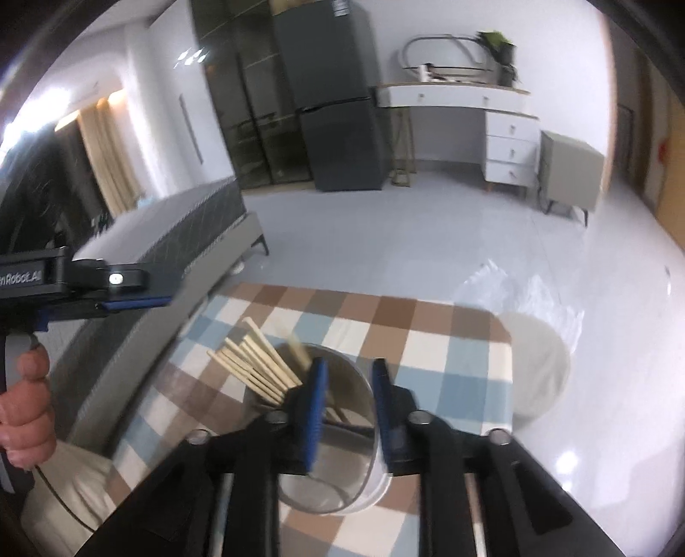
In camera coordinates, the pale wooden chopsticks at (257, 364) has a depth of 7.2 inches.
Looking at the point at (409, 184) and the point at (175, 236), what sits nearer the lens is the point at (175, 236).
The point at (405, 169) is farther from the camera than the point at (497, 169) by 17.9 inches.
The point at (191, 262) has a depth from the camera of 34.9 inches.
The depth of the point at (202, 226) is 35.7 inches.
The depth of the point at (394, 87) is 45.3 inches.
